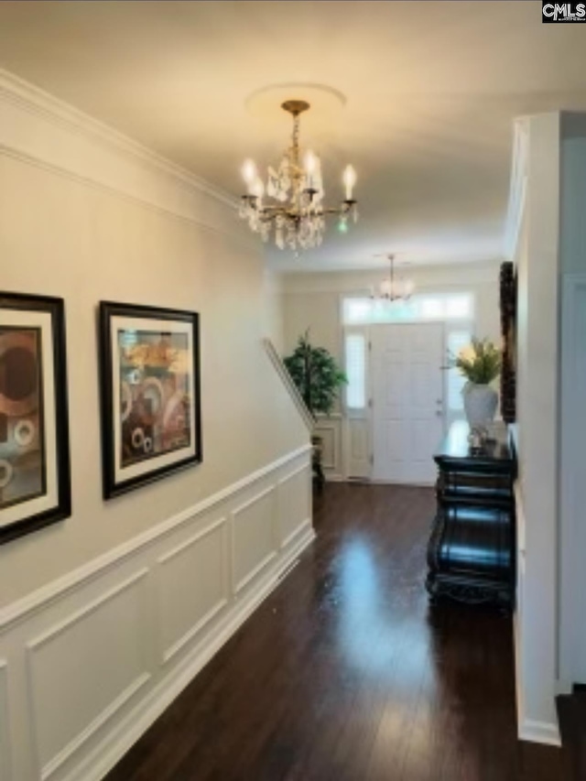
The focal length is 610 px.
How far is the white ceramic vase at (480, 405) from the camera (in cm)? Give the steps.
Edge pixels: (479, 384), (479, 429)
Physical size ≈ 32.5 cm
Size in the image = 429 - 384 = 45 px
Distance = focal length · physical size / size in the image = 610 · 32.5 / 45 = 440.6 cm
